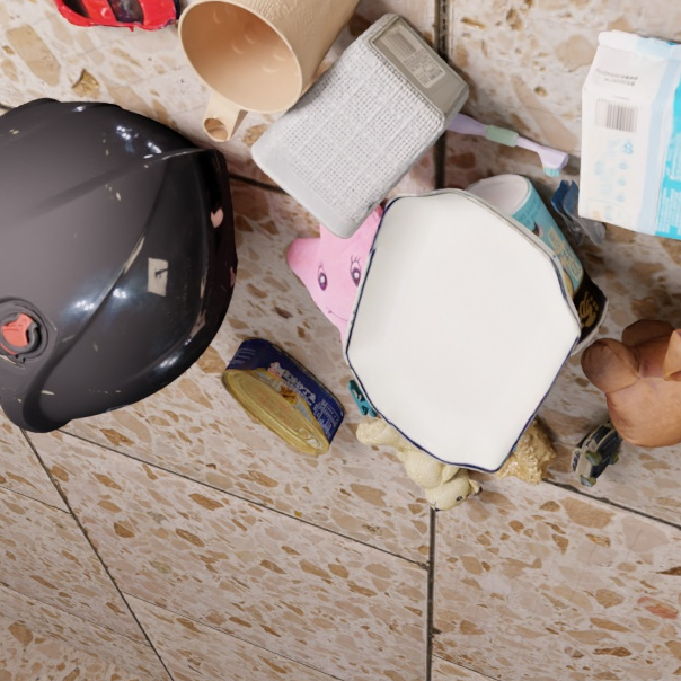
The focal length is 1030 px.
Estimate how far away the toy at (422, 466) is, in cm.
109.5
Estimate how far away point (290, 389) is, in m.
1.092
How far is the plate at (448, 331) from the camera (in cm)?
74.9
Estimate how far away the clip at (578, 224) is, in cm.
75.5
